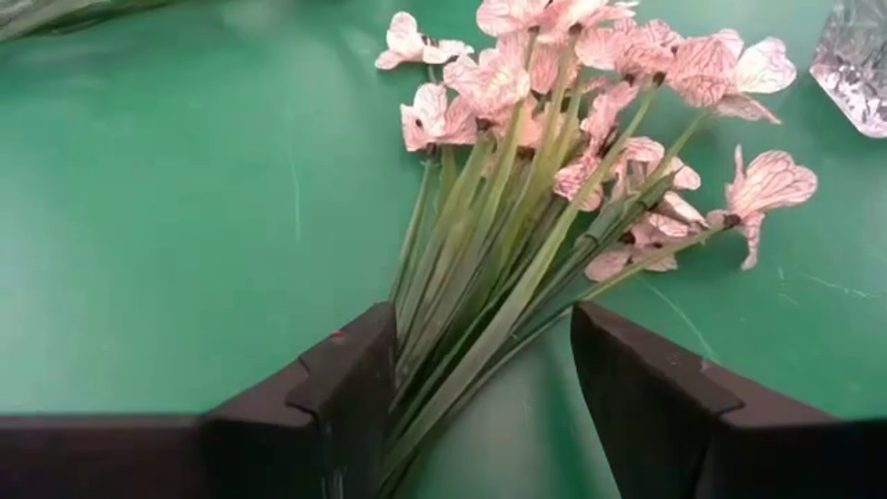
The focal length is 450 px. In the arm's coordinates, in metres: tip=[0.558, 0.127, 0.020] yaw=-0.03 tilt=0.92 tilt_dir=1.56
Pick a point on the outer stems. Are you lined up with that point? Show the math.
Outer stems: pixel (409, 345)
Where the gripper would land if lowered vertically: (484, 335)
Gap right in the picture: about -0.019 m
Gap up in the picture: about -0.003 m
Picture right, in the arm's axes = (cos(yaw), sin(yaw)) = (cos(-0.03), sin(-0.03)) = (1.000, -0.030)
Picture up, in the arm's axes = (-sin(yaw), cos(yaw)) = (0.030, 1.000)
Move = gap right * picture right + gap up * picture up = -0.019 * (1.000, -0.030) + (-0.003) * (0.030, 1.000) = (-0.019, -0.002) m
Goal = tip + move = (0.558, 0.127) + (-0.019, -0.002) = (0.539, 0.125) m
Distance to move = sqrt((-0.019)^2 + (-0.002)^2) = 0.019 m
Lined up (within 0.02 m)? 0.019 < 0.02, so yes
